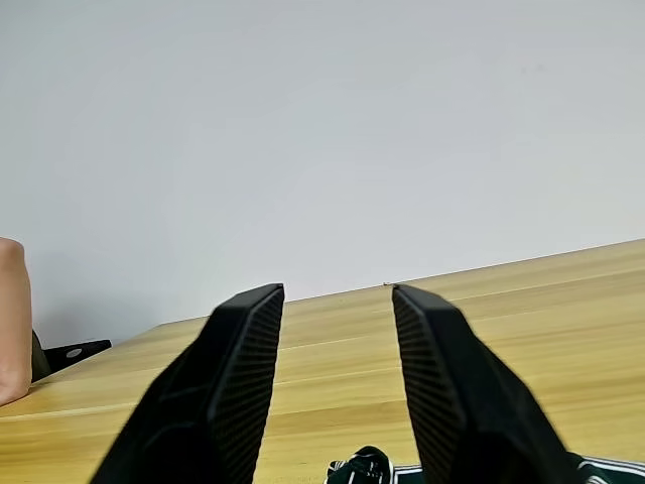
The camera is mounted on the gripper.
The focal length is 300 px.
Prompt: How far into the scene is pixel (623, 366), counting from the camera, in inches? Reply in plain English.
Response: Pixel (623, 366) sits about 11.3 in away.

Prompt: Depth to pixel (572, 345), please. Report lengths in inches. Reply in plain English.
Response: The depth is 13.3 in.

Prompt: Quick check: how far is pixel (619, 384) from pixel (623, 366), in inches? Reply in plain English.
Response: I'd say 1.3 in.

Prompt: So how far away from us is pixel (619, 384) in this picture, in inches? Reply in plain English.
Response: Depth: 10.4 in.

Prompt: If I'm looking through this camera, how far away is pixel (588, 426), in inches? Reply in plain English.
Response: The depth is 9.1 in.

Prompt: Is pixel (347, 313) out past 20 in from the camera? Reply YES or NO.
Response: YES

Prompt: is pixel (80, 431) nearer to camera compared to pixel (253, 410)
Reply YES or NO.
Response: NO

